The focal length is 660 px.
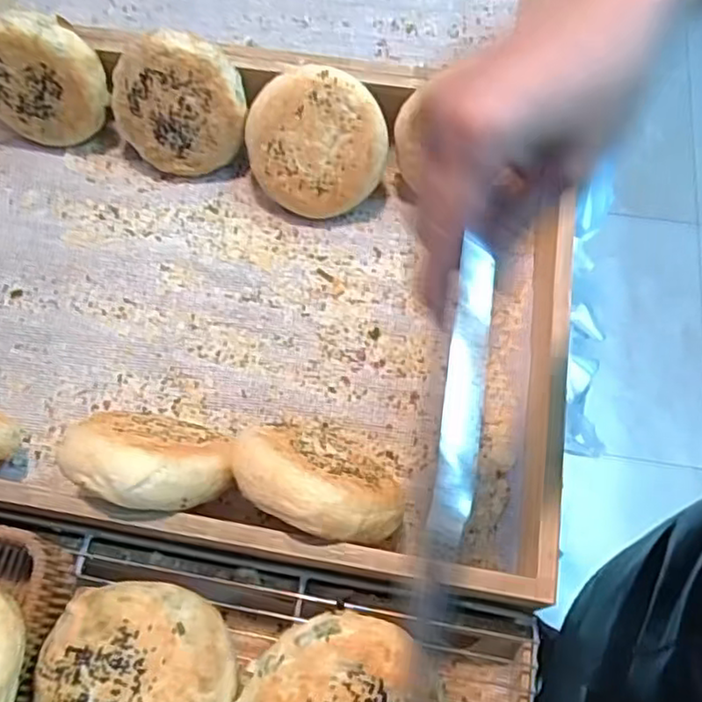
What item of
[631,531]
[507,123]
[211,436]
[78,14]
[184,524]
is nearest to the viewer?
[507,123]

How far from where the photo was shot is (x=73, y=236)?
60.3cm

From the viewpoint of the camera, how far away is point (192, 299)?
1.858ft

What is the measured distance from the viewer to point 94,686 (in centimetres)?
36.4

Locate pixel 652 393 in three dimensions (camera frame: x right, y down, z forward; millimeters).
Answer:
(652, 92, 1431)

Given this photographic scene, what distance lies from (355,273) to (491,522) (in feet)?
0.772

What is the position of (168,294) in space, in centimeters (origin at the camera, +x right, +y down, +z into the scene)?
(-15.8, -4.8, 57.0)

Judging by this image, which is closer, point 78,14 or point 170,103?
point 170,103

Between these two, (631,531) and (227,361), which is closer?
(227,361)

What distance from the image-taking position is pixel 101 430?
418 millimetres

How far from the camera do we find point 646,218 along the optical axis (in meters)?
1.530

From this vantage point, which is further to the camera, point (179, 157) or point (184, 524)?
point (179, 157)

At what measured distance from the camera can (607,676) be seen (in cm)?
65.7

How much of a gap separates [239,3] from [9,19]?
26.4cm

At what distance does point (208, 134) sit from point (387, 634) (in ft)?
1.428

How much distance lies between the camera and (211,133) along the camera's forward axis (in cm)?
58.3

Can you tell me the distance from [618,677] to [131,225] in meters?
0.634

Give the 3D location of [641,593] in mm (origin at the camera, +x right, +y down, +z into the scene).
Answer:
(293, 245, 661)

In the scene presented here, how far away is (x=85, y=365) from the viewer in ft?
1.780

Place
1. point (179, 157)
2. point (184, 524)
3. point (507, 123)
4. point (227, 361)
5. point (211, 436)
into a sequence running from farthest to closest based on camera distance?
1. point (179, 157)
2. point (227, 361)
3. point (211, 436)
4. point (184, 524)
5. point (507, 123)

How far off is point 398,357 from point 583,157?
298 millimetres

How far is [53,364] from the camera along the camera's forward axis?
0.544 metres

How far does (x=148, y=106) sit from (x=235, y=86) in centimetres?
8.2
